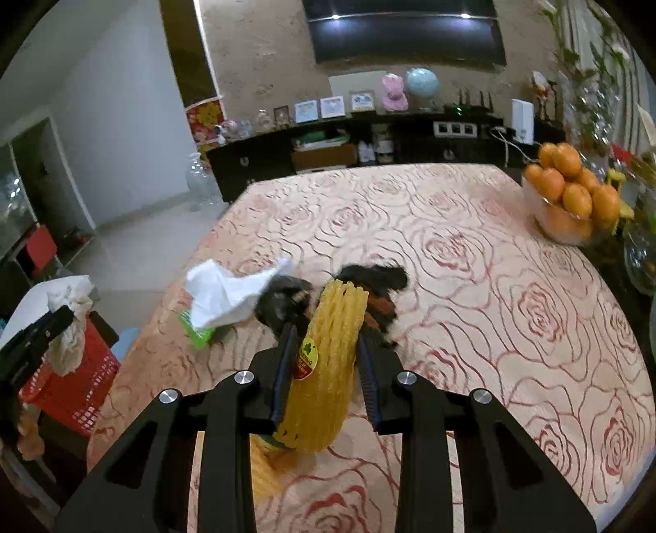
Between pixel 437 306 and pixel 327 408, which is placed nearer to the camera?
pixel 327 408

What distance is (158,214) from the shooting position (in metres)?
2.021

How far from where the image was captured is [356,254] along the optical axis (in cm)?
32.2

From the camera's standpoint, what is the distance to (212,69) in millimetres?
1264

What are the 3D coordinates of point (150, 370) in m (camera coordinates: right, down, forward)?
(-0.206, 0.118, 0.228)

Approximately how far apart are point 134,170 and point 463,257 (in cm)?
284.4

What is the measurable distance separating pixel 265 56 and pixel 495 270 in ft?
6.029

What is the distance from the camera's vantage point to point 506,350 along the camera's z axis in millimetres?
178

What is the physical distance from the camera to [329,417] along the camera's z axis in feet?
0.324

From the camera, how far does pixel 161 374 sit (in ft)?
0.728

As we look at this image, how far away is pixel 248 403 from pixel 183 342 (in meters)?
0.239

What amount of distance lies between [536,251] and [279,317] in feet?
1.104

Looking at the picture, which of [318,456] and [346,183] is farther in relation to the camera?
[346,183]

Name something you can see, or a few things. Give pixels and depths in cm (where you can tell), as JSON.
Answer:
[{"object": "yellow foam fruit net", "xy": [328, 369]}, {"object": "table", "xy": [492, 287], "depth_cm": 23.5}]

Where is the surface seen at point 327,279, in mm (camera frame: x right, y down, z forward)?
(2, 11, 297)

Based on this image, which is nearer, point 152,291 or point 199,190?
point 152,291

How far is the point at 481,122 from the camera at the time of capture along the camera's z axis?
959 mm

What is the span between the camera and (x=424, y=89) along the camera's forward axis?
100.0 cm
